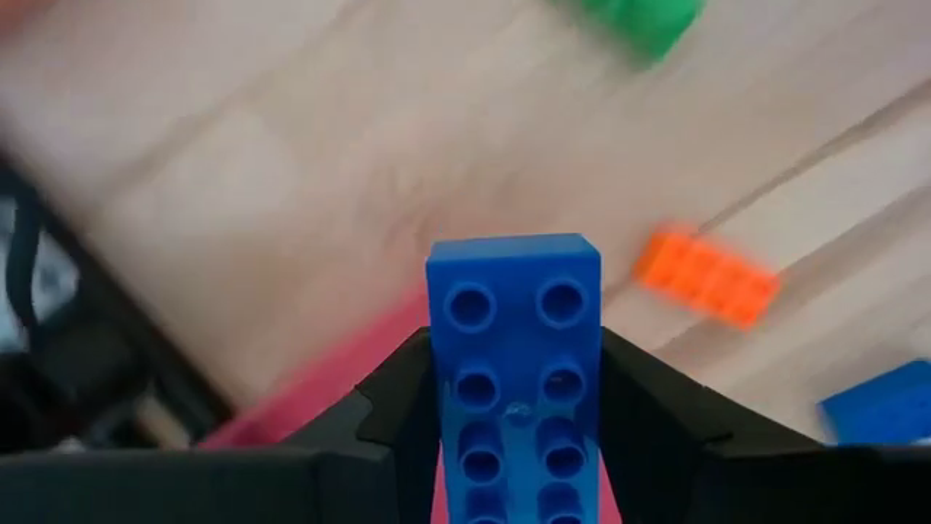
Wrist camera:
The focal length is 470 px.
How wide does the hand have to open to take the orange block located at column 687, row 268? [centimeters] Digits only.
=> 4
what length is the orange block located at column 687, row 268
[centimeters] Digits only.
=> 8
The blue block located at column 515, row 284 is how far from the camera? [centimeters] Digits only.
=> 8
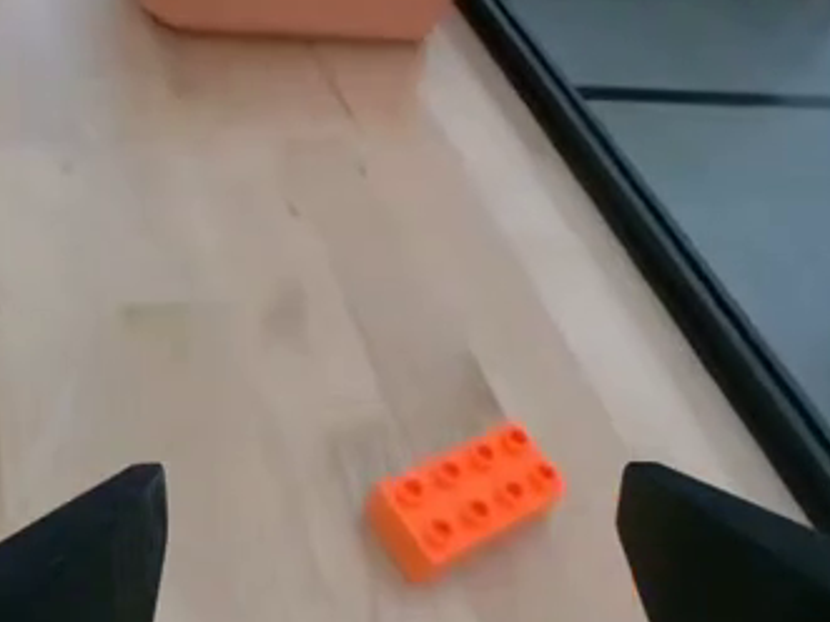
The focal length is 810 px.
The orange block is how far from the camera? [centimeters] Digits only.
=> 27
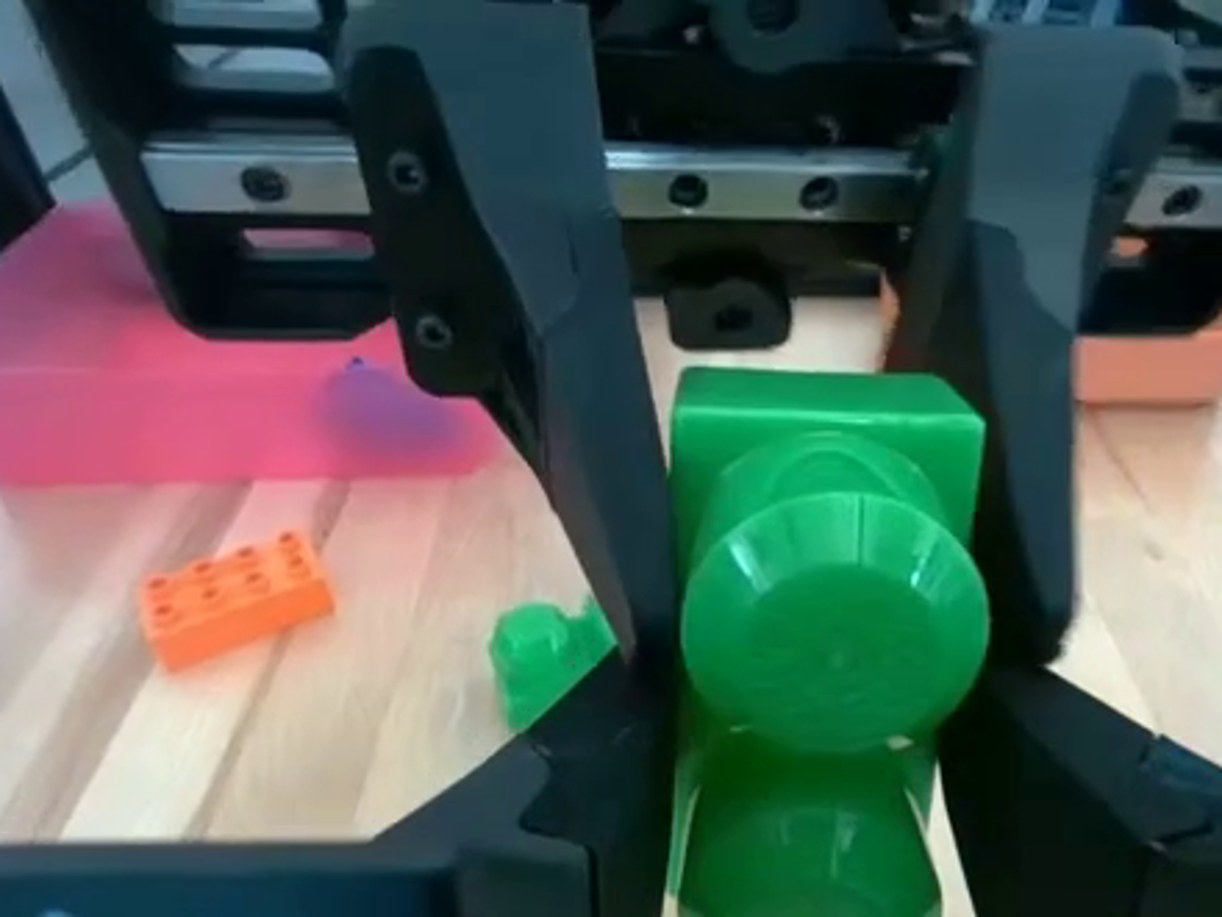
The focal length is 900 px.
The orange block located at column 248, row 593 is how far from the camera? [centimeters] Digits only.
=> 34
